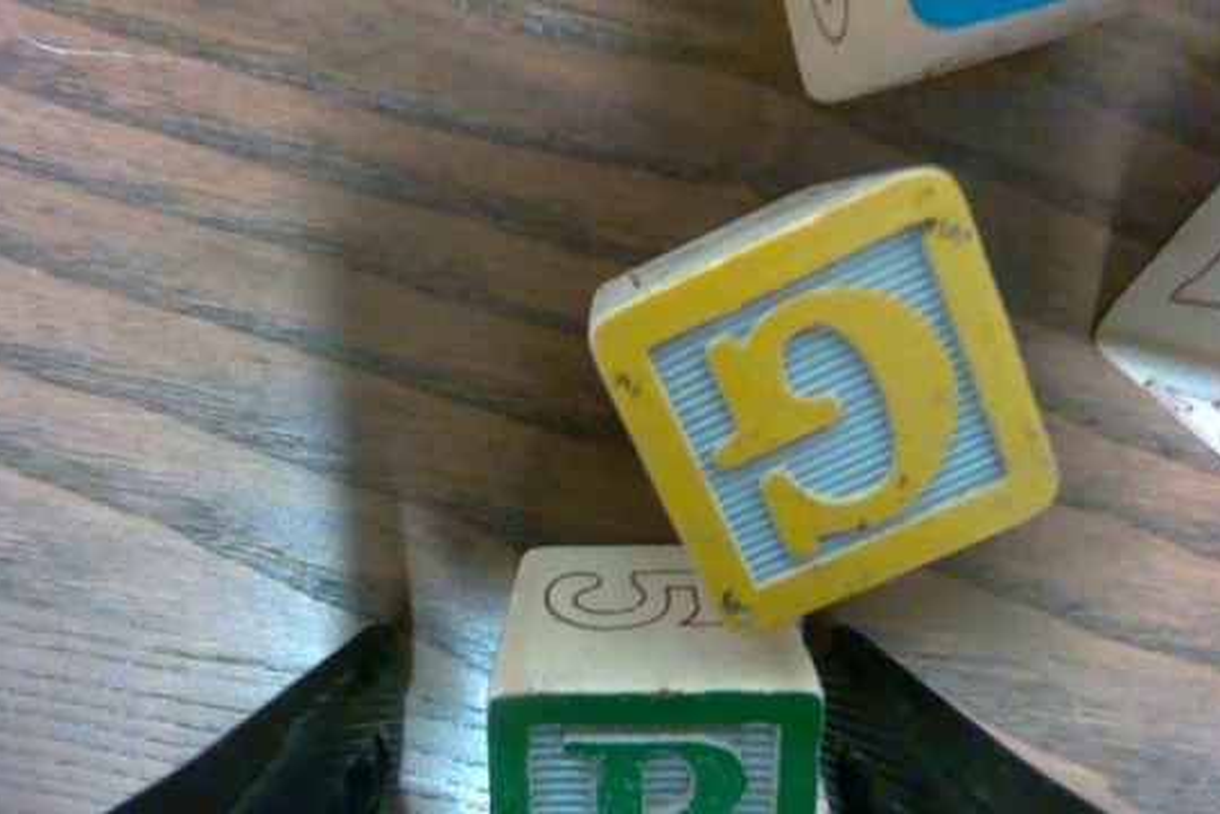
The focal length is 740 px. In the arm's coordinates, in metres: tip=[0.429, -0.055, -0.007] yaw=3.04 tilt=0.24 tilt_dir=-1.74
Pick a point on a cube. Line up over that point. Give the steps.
Cube: at (1212, 324)
Where the gripper would land: (594, 659)
Error right in the picture ≈ 0.061 m
Error up in the picture ≈ 0.046 m
Picture right, in the arm's axes = (cos(yaw), sin(yaw)) = (cos(3.04), sin(3.04)) = (-0.995, 0.101)
Picture up, in the arm's axes = (-sin(yaw), cos(yaw)) = (-0.101, -0.995)
Move = error right * picture right + error up * picture up = 0.061 * (-0.995, 0.101) + 0.046 * (-0.101, -0.995) = (-0.065, -0.040) m
New position = tip + move = (0.429, -0.055) + (-0.065, -0.040) = (0.364, -0.095) m
Length of the move = sqrt((-0.065)^2 + (-0.040)^2) = 0.076 m
Already lined up (within 0.02 m)? 0.076 >= 0.02, so no
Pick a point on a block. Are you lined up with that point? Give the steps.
Block: at (805, 351)
Where the gripper would land: (594, 659)
Error right in the picture ≈ 0.016 m
Error up in the picture ≈ 0.045 m
Picture right, in the arm's axes = (cos(yaw), sin(yaw)) = (cos(3.04), sin(3.04)) = (-0.995, 0.101)
Picture up, in the arm's axes = (-sin(yaw), cos(yaw)) = (-0.101, -0.995)
Move = error right * picture right + error up * picture up = 0.016 * (-0.995, 0.101) + 0.045 * (-0.101, -0.995) = (-0.020, -0.043) m
New position = tip + move = (0.429, -0.055) + (-0.020, -0.043) = (0.409, -0.098) m
Length of the move = sqrt((-0.020)^2 + (-0.043)^2) = 0.047 m
Lined up (within 0.02 m)? 0.047 >= 0.02, so no
